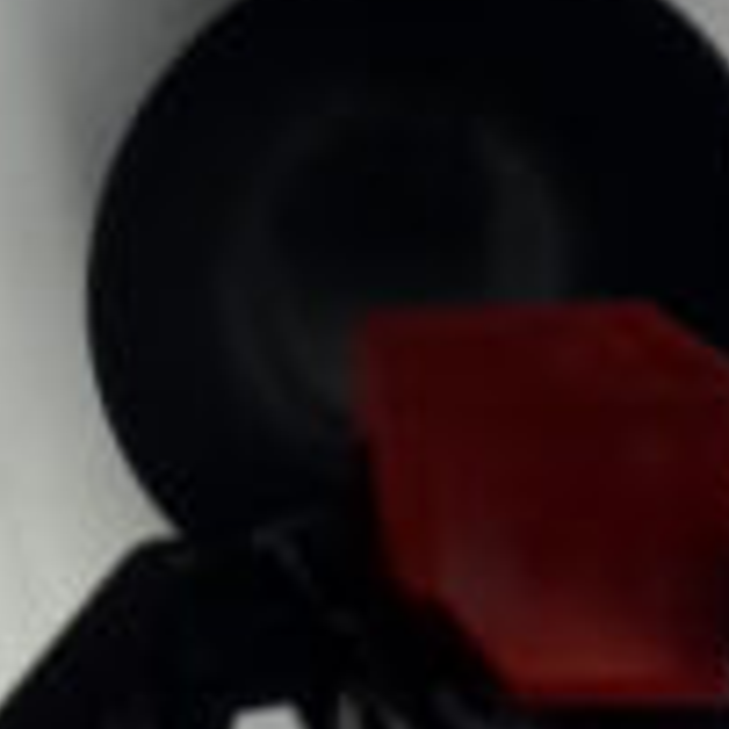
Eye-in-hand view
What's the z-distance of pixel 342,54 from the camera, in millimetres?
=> 247 mm
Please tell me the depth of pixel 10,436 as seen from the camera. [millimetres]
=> 274 mm
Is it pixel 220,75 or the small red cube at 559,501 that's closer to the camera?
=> the small red cube at 559,501
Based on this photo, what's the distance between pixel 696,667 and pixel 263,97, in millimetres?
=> 186 mm
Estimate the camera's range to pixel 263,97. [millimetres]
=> 246 mm
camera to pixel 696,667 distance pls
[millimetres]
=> 128 mm
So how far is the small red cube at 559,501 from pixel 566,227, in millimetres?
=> 170 mm
